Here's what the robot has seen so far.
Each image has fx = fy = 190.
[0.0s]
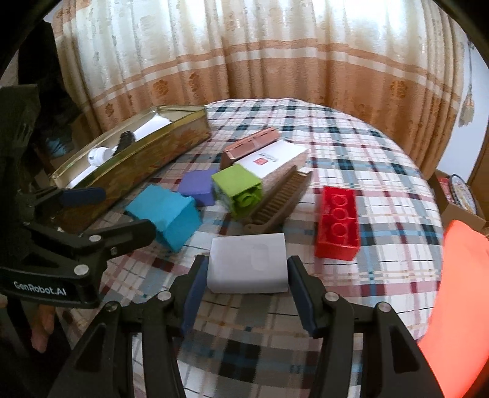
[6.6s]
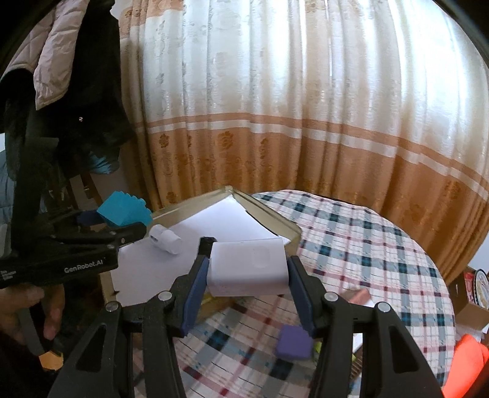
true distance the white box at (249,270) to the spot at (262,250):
0.7 in
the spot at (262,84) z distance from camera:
20.5 in
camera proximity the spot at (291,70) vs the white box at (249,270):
The white box at (249,270)
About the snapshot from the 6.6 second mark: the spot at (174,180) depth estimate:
39.2 in
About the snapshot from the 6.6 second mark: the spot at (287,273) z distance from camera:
4.2 in
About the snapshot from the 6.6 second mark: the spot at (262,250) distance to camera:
4.7 in
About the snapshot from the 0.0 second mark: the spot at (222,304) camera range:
4.5 in
